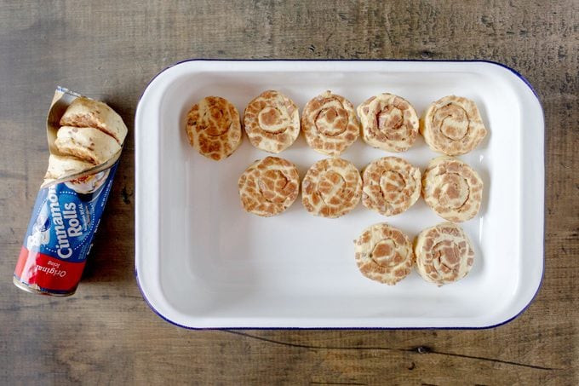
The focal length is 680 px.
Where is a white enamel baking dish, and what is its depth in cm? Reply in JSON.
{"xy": [318, 250], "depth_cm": 64.2}
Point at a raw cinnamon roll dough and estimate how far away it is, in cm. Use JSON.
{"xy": [94, 118], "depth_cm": 60.5}
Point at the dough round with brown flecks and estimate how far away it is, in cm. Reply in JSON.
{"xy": [453, 125], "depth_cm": 62.1}
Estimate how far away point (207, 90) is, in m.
0.627
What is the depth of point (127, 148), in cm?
63.9
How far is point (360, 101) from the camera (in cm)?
63.6
